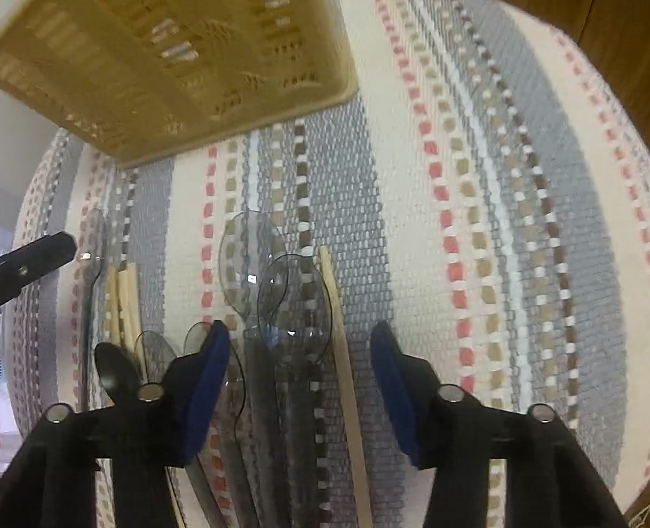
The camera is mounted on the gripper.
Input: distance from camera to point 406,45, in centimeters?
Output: I'd estimate 17.3 cm.
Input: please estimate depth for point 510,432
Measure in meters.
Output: It's 0.069 m away.
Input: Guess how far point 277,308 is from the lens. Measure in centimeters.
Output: Maybe 15.7 cm.
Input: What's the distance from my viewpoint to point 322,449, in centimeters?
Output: It's roughly 13.7 cm from the lens.
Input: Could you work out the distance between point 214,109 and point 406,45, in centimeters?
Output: Looks like 12.8 cm.
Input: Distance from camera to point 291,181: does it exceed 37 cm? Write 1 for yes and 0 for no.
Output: 0
